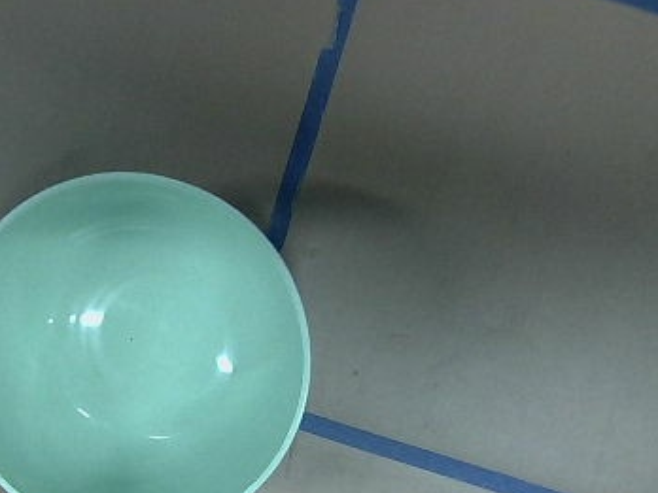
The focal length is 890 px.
Question: how far away is the surface at [280, 293] from the camera in this shot
(Unit: cm)
Answer: 36.8 centimeters

Question: What is the depth value of the surface at [354, 384] (cm)?
Answer: 41.7 centimeters

Question: is the surface at [551, 106] closer than 100 centimeters to the camera
Reply YES or NO.
Answer: YES

Question: In this photo, does the surface at [78, 80] lie less than 80 centimeters from the point the shot was taken from? Reply YES or NO.
Answer: YES

Question: Less than 79 centimeters from the camera: is that where the surface at [239, 450] is? Reply YES or NO.
Answer: YES

Question: Camera distance of the surface at [475, 235] (cm)?
Answer: 41.0 centimeters

Question: Give the 3D distance separating the surface at [280, 293] and the surface at [354, 384]. (Unit: cm)
Answer: 7.4 centimeters

Question: How long would a straight line from the surface at [475, 235] to the surface at [78, 80] be (cm)?
Answer: 19.2 centimeters

